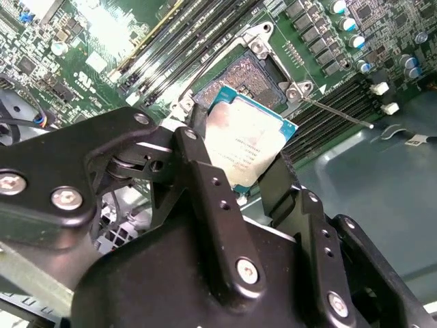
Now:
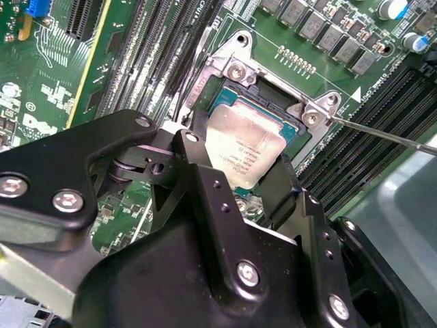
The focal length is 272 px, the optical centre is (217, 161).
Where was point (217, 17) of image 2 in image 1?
[257, 7]
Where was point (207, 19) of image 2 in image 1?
[251, 6]
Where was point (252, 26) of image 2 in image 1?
[276, 21]
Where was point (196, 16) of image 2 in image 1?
[244, 2]
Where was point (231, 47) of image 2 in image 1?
[258, 30]
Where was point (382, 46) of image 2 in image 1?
[345, 62]
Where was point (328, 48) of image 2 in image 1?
[315, 52]
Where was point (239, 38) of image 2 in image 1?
[265, 26]
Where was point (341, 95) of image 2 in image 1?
[314, 85]
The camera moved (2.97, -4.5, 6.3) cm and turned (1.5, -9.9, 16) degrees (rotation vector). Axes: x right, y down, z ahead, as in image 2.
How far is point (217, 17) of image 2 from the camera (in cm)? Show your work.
Same point in image 1: (257, 7)
Lens distortion: small
Without the rotation = (257, 7) rotated by (-1.5, 9.9, -16) degrees = (261, 1)
Shift in x = 261 - 217 = 44 px
Pixels from centre = 261 - 217 = 44 px
Depth = (focal length · move right - pixels from centre · move ahead) / shift = (272 · 2.97 - 44 · 6.3) / 44 = (807.84 - 277.2) / 44 = 530.64 / 44 = 12.1 cm
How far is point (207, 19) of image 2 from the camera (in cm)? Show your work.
Same point in image 1: (251, 6)
Lens distortion: small
Without the rotation = (251, 6) rotated by (-1.5, 9.9, -16) degrees = (254, 2)
Shift in x = 254 - 207 = 47 px
Pixels from centre = 254 - 217 = 37 px
Depth = (focal length · move right - pixels from centre · move ahead) / shift = (272 · 2.97 - 37 · 6.3) / 47 = (807.84 - 233.1) / 47 = 574.74 / 47 = 12.2 cm
